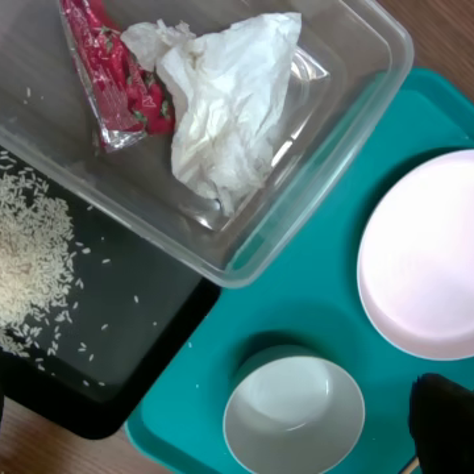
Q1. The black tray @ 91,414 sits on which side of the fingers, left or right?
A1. left

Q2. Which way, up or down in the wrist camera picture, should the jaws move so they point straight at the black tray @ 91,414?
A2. down

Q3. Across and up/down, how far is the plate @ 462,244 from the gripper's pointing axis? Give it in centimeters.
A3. 22.9 to the right; 10.1 down

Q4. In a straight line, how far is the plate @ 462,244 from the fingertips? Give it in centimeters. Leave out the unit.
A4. 36.9

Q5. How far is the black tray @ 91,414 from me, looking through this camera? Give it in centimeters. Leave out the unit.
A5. 38.5

